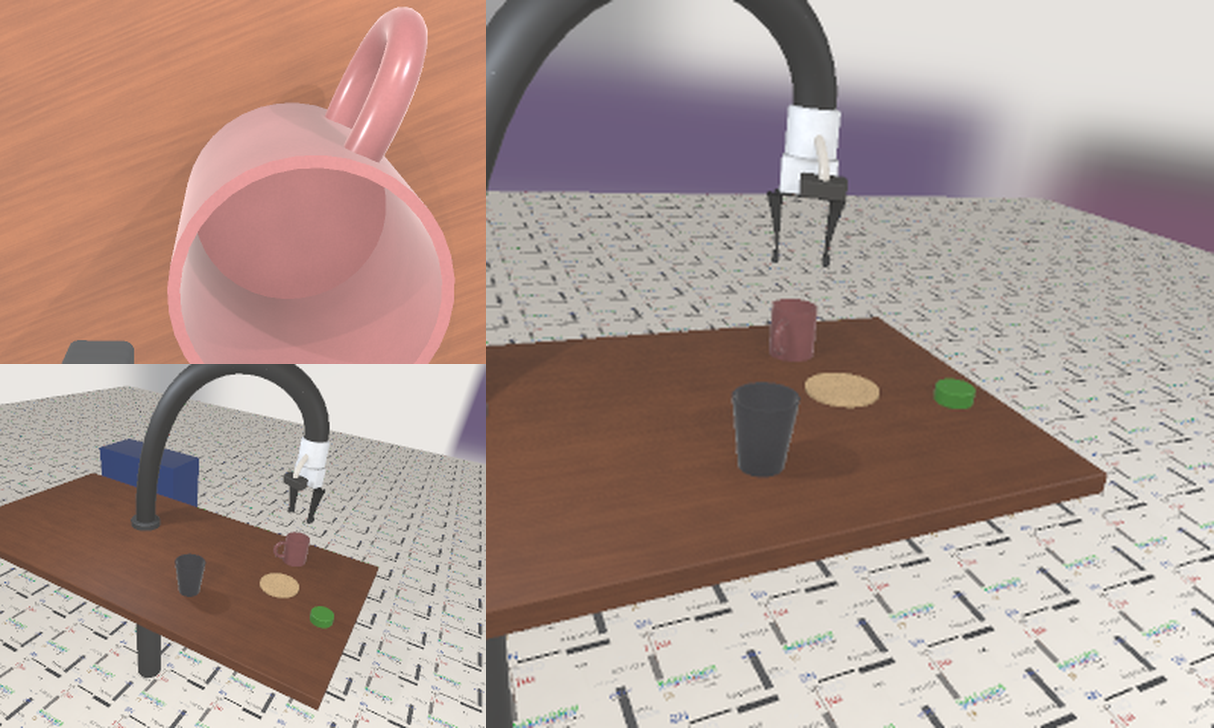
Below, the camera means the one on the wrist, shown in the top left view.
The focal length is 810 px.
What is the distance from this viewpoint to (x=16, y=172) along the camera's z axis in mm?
261

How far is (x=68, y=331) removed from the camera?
276 millimetres

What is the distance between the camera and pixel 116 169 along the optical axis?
0.262 m

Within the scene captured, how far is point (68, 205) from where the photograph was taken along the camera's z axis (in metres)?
0.264

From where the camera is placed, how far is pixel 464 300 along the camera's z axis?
275mm

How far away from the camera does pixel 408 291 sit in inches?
8.69

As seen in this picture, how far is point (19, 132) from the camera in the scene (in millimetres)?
258

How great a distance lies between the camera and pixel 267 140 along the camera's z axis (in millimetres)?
207
